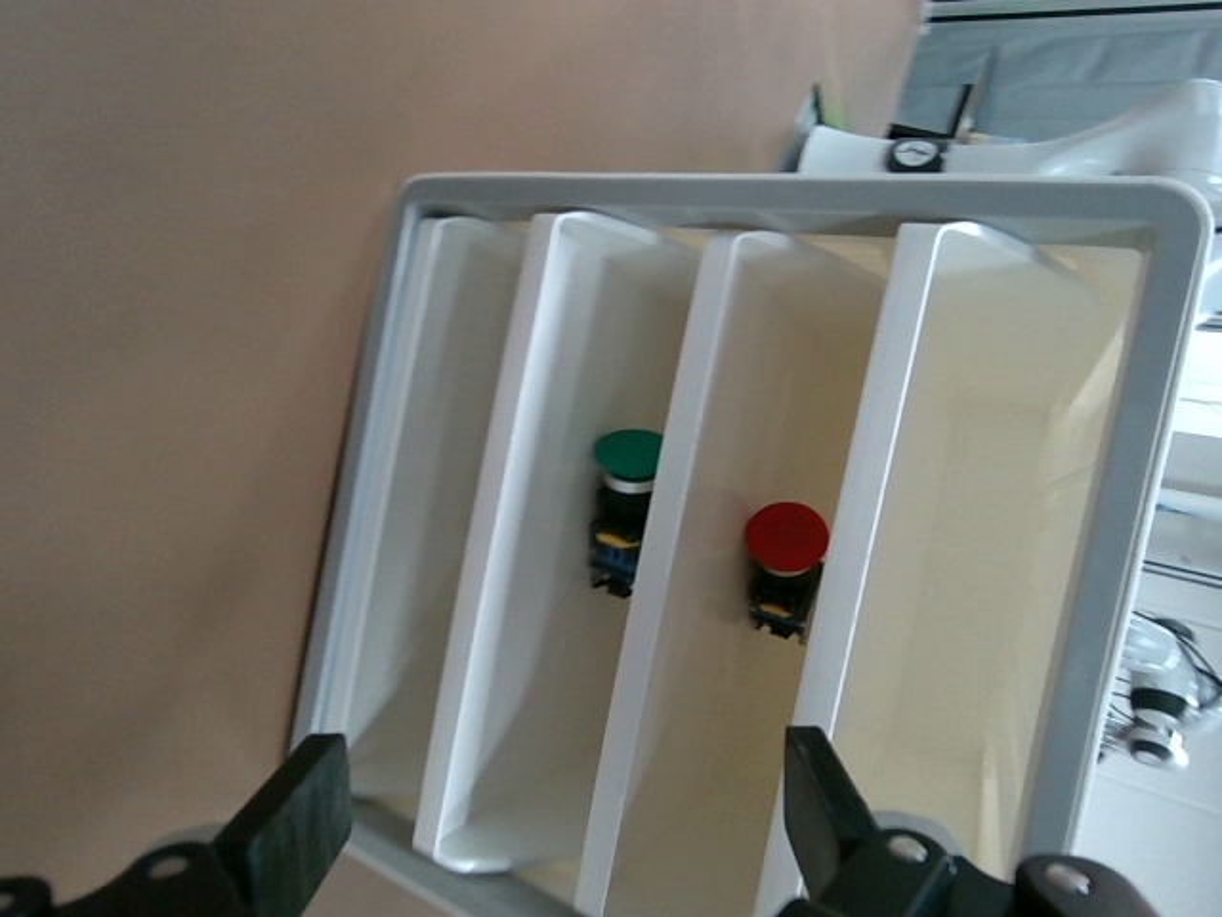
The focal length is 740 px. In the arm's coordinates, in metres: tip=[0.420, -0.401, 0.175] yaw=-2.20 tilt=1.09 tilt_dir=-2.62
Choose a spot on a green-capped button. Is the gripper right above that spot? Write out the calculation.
Green-capped button: pixel (625, 501)
Spot straight below the gripper: (112, 540)
Error right in the picture ≈ 0.162 m
Error up in the picture ≈ -0.036 m (measured in the arm's xy plane; from this camera angle, the point appears above the landing spot)
Picture right, in the arm's axes = (cos(yaw), sin(yaw)) = (cos(-2.20), sin(-2.20)) = (-0.589, -0.808)
Picture up, in the arm's axes = (-sin(yaw), cos(yaw)) = (0.808, -0.589)
Move = error right * picture right + error up * picture up = 0.162 * (-0.589, -0.808) + (-0.036) * (0.808, -0.589) = (-0.125, -0.110) m
Goal = tip + move = (0.420, -0.401) + (-0.125, -0.110) = (0.295, -0.511) m
Distance to move = sqrt((-0.125)^2 + (-0.110)^2) = 0.167 m
Lined up (within 0.02 m)? 0.167 >= 0.02, so no
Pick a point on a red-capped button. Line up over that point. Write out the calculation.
Red-capped button: pixel (783, 554)
Spot straight below the gripper: (112, 540)
Error right in the picture ≈ 0.189 m
Error up in the picture ≈ -0.059 m
Picture right, in the arm's axes = (cos(yaw), sin(yaw)) = (cos(-2.20), sin(-2.20)) = (-0.589, -0.808)
Picture up, in the arm's axes = (-sin(yaw), cos(yaw)) = (0.808, -0.589)
Move = error right * picture right + error up * picture up = 0.189 * (-0.589, -0.808) + (-0.059) * (0.808, -0.589) = (-0.159, -0.118) m
Goal = tip + move = (0.420, -0.401) + (-0.159, -0.118) = (0.261, -0.519) m
Distance to move = sqrt((-0.159)^2 + (-0.118)^2) = 0.198 m
Lined up already (within 0.02 m)? 0.198 >= 0.02, so no
